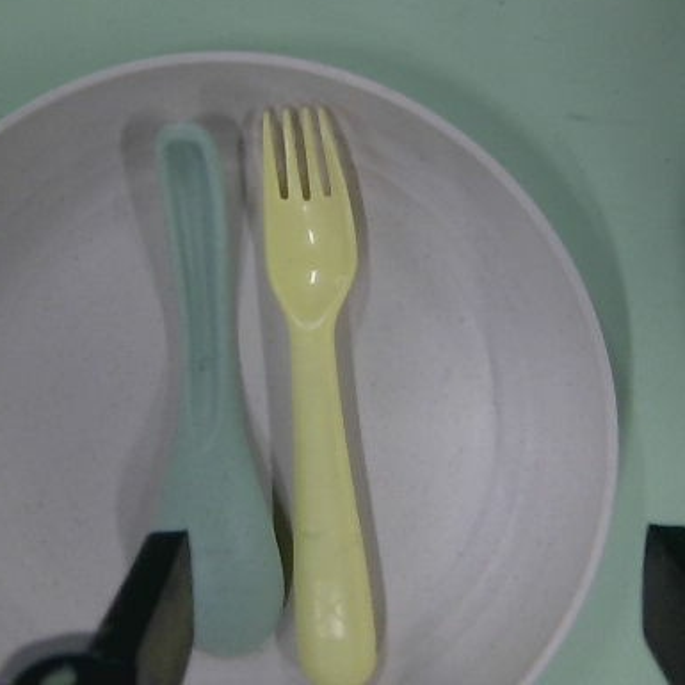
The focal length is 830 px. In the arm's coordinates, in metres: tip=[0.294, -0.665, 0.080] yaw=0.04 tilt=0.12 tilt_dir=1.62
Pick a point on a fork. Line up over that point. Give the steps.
Fork: pixel (319, 419)
Where the gripper would land: (398, 469)
Gap right in the picture ≈ -0.022 m
Gap up in the picture ≈ 0.016 m
Picture right, in the arm's axes = (cos(yaw), sin(yaw)) = (cos(0.04), sin(0.04)) = (0.999, 0.040)
Picture up, in the arm's axes = (-sin(yaw), cos(yaw)) = (-0.040, 0.999)
Move = gap right · picture right + gap up · picture up = -0.022 · (0.999, 0.040) + 0.016 · (-0.040, 0.999) = (-0.023, 0.015) m
Target = tip + move = (0.294, -0.665) + (-0.023, 0.015) = (0.271, -0.650) m
Distance to move = √((-0.023)² + 0.015²) = 0.027 m
Lined up already (within 0.02 m)? 0.027 ≥ 0.02, so no
